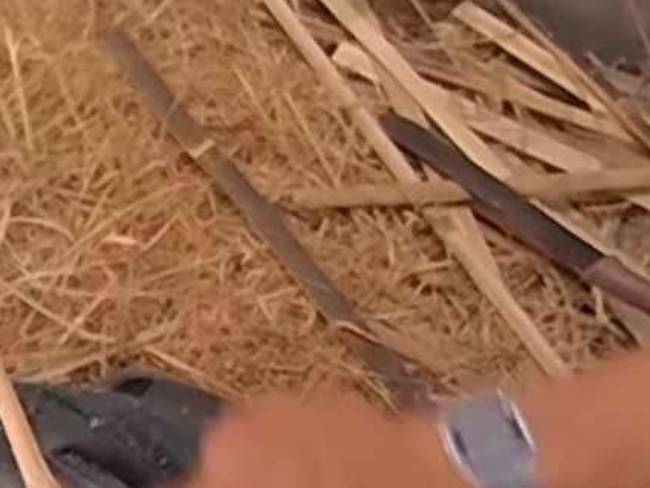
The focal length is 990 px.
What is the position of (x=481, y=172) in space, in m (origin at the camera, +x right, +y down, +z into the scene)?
(0.158, -0.072, 1.047)

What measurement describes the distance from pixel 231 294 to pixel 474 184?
0.910 ft

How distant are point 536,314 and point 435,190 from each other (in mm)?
161

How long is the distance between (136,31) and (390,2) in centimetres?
30.3

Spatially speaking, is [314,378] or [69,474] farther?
[314,378]

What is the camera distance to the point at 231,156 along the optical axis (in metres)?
1.027

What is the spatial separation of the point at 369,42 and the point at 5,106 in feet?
1.325

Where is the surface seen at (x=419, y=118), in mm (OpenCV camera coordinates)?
(98, -131, 1081)

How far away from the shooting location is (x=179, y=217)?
1.000 metres

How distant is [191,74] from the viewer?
3.467 feet

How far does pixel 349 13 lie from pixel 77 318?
46.7 cm

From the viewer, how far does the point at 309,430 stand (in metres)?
0.379

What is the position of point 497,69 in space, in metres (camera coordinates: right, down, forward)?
(0.190, -0.193, 1.150)

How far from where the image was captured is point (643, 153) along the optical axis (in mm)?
1107

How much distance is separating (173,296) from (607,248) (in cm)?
44.1

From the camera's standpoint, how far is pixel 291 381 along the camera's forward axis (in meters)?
0.948

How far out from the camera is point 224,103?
1.039 meters

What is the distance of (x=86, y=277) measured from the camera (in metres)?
0.942

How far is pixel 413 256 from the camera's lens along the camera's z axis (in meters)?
1.011
